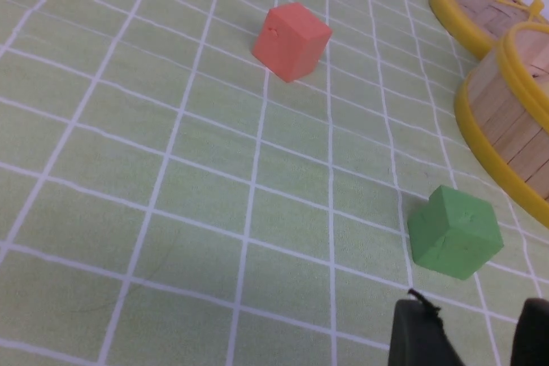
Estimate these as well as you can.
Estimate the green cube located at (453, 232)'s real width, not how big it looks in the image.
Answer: Roughly 5.4 cm.
